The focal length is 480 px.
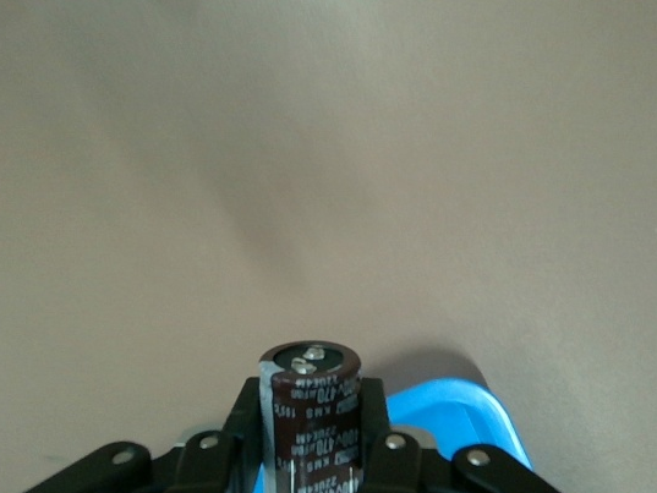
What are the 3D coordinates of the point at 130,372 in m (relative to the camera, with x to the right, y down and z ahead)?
(-0.141, 0.090, 0.342)

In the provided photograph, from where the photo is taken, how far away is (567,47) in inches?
10.86

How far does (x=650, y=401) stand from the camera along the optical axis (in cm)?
29.1

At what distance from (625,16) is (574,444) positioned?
0.871ft

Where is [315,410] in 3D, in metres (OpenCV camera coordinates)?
(-0.004, 0.044, 0.128)

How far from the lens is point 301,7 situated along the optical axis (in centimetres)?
29.7

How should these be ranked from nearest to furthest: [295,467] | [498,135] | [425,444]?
1. [295,467]
2. [425,444]
3. [498,135]

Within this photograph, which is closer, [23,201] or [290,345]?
[290,345]

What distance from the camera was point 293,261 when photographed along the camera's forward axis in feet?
1.03

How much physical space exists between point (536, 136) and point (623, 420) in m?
0.19

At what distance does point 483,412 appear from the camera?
0.28 metres

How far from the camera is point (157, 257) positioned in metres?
0.33

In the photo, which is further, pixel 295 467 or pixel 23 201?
pixel 23 201

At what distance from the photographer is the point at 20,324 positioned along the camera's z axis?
35.1 cm

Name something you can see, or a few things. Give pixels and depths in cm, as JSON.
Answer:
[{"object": "dark brown capacitor", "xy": [308, 459], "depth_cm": 12.9}]

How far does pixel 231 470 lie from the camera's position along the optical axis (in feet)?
0.36

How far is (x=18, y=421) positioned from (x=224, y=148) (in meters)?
0.26

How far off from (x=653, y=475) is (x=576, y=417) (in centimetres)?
6.0
